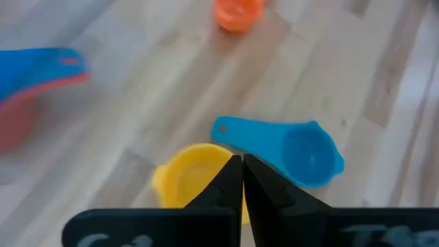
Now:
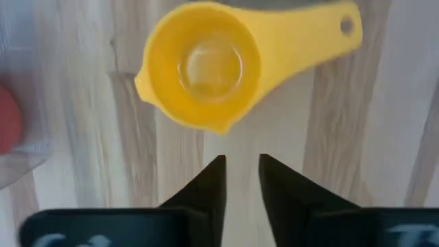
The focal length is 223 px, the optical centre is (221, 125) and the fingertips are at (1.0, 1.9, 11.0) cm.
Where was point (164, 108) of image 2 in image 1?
[165, 198]
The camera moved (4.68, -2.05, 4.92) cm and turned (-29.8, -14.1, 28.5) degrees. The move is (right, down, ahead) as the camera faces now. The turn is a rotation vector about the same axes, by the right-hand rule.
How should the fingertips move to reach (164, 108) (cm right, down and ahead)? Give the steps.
In image 1: (165, 198)
Lens distortion: small
Corrected for the turn = (165, 198) rotated by (29.8, 14.1, -28.5) degrees = (232, 86)
Disparity in x = 232 − 164 = 68 px
Pixels from centre = 232 − 221 = 11 px
Depth = (focal length × move right − pixels from centre × move ahead) ÷ disparity = (223 × 4.68 − 11 × 4.92) ÷ 68 = (1043.64 − 54.12) ÷ 68 = 989.52 ÷ 68 = 14.6 cm
Right of the camera = (x − centre x) × depth ÷ focal length = (164 − 221) × 14.6 ÷ 223 = -3.7 cm
Down from the camera = (y − centre y) × depth ÷ focal length = (108 − 125) × 14.6 ÷ 223 = -1.1 cm
From the fingertips = (right, down, depth) − fingertips = (-3.7, -1.1, 14.6) − (1.0, 1.9, 11.0) = (-4.7, -3.0, 3.6) cm
Between the fingers? no
